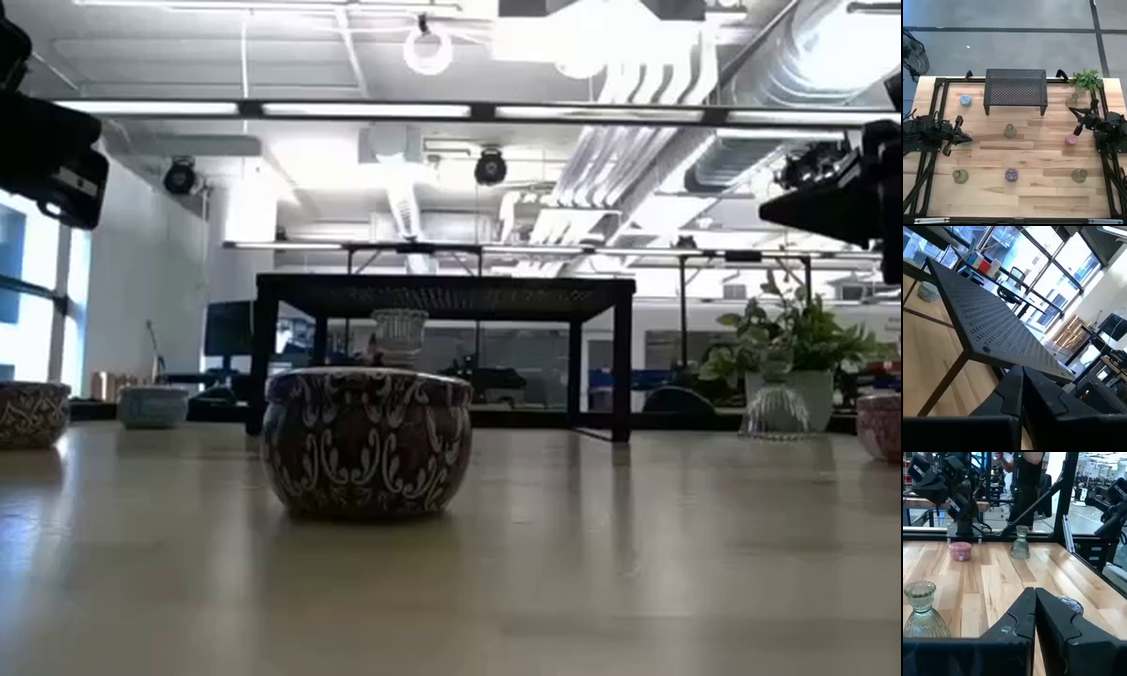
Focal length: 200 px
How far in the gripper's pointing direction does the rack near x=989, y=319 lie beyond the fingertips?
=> 22.5 cm
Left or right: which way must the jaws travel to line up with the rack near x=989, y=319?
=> left
